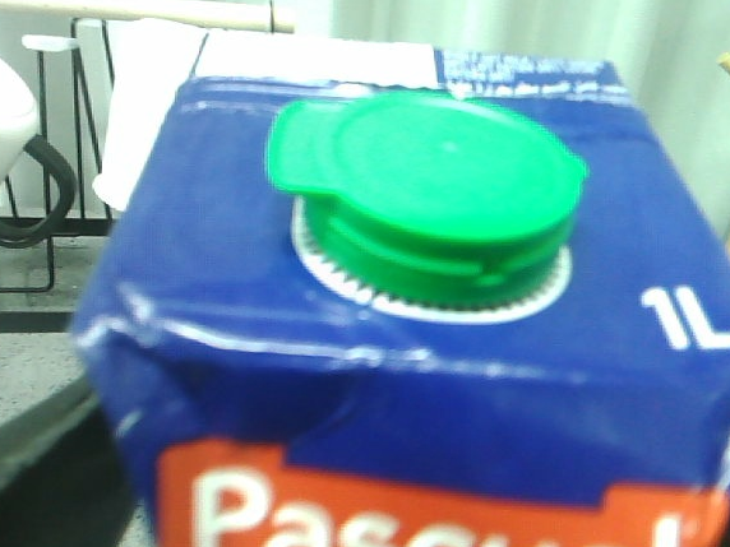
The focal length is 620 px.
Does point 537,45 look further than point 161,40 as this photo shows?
Yes

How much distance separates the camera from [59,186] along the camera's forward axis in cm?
34.5

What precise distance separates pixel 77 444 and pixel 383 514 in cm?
3.8

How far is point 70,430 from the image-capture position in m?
0.074

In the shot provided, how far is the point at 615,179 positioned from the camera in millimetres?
76

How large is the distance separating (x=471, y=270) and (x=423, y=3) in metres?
0.496

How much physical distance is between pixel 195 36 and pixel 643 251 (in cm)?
26.3

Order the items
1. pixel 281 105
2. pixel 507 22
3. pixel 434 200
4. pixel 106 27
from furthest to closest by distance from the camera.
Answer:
pixel 507 22 > pixel 106 27 > pixel 281 105 > pixel 434 200

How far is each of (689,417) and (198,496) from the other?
0.154 feet

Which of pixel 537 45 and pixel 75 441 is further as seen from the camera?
pixel 537 45

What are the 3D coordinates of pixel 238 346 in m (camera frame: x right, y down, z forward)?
(-0.011, 0.006, 0.055)

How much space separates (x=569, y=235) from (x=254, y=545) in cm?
4.4

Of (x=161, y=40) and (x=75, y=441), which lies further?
(x=161, y=40)

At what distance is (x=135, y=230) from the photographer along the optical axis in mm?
63

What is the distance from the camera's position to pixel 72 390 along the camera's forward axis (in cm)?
8.0

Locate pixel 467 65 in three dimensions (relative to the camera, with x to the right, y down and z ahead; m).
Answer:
(0.016, -0.032, 0.096)

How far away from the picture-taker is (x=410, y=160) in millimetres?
59

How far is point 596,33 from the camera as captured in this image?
515 mm

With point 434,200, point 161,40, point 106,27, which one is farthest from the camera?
point 106,27

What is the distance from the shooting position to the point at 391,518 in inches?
2.42

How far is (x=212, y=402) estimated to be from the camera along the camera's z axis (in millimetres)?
57

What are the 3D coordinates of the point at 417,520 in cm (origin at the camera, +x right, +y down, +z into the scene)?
(0.5, 2.4, 6.2)

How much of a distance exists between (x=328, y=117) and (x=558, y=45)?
20.55 inches
